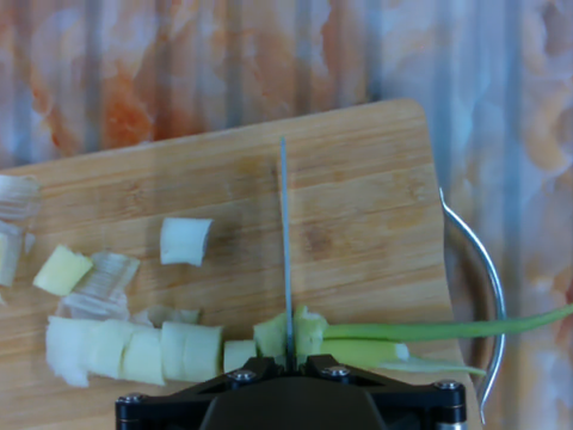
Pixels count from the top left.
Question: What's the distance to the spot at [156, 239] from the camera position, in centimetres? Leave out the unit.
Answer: 29.6

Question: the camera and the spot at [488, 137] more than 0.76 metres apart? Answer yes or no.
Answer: No

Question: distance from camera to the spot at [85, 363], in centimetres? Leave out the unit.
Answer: 28.3

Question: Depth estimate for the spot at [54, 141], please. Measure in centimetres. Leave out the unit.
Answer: 31.3

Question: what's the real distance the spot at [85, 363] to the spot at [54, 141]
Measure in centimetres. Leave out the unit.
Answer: 12.6

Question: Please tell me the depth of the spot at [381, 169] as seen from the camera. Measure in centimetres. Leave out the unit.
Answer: 29.3

